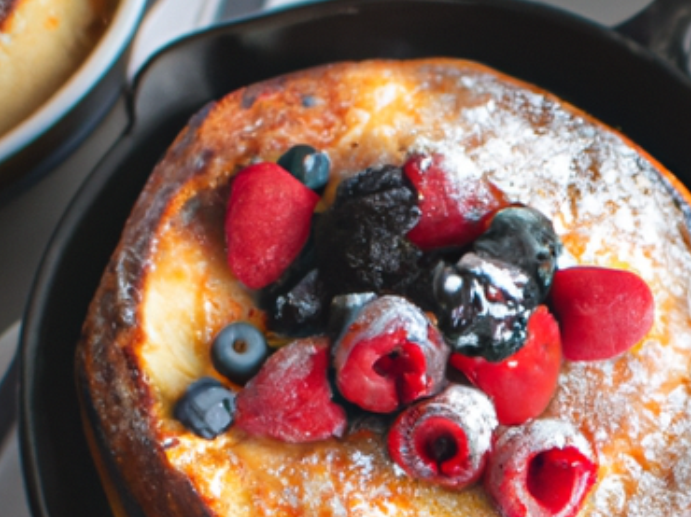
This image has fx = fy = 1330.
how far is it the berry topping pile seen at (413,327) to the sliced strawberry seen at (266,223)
4.1 centimetres
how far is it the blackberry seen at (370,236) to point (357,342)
2.3 centimetres
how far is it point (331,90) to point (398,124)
1.7 centimetres
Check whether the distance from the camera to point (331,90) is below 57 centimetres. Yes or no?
Yes
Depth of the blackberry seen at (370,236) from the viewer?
25.4 centimetres
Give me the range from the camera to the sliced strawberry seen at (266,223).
26.3 centimetres
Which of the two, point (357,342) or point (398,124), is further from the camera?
Point (398,124)
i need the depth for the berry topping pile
24.5 centimetres
